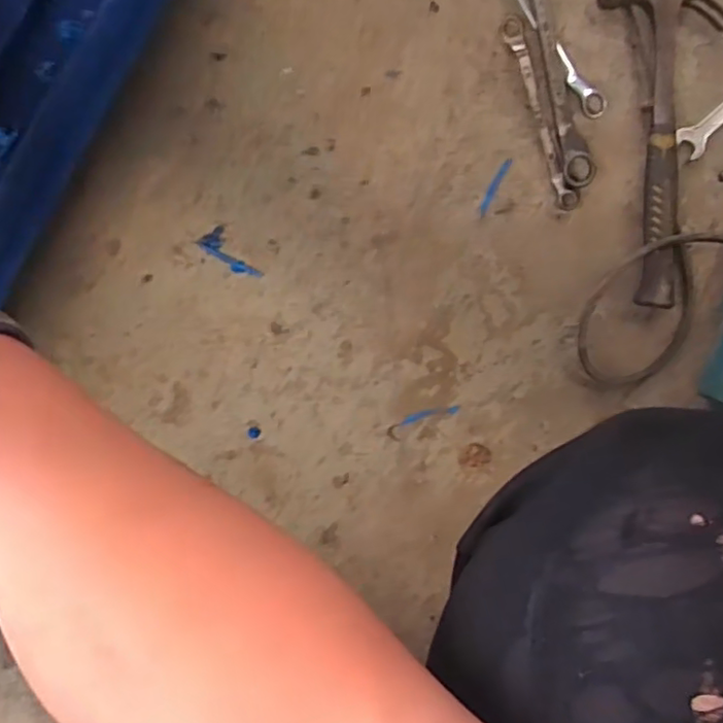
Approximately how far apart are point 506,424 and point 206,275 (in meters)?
0.34

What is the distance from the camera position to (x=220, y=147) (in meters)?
0.67

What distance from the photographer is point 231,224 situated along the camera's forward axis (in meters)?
0.67

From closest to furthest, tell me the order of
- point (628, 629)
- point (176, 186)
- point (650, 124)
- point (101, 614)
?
point (628, 629) < point (101, 614) < point (650, 124) < point (176, 186)

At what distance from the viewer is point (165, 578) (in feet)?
0.83

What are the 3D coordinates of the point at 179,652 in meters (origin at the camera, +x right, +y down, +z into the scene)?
(-0.064, 0.106, 0.247)

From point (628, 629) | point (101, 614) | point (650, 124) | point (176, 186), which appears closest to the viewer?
point (628, 629)

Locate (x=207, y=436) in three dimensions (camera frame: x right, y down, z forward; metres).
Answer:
(-0.149, 0.076, 0.689)

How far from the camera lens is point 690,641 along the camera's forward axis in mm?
182

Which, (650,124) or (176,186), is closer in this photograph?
(650,124)

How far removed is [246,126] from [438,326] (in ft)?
0.89

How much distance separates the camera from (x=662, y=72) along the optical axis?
59.7cm

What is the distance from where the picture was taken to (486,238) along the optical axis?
64.4 centimetres

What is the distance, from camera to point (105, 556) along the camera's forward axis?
10.13 inches

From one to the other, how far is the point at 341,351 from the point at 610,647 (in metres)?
0.49

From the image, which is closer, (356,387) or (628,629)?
(628,629)

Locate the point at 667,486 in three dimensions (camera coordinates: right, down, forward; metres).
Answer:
(0.101, 0.041, 0.200)

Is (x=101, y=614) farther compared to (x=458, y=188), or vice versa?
(x=458, y=188)

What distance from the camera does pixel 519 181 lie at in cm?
63.7

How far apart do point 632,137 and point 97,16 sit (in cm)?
46.8

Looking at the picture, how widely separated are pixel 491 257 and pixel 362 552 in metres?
0.33

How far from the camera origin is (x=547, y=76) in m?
0.62

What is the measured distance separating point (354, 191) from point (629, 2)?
320mm
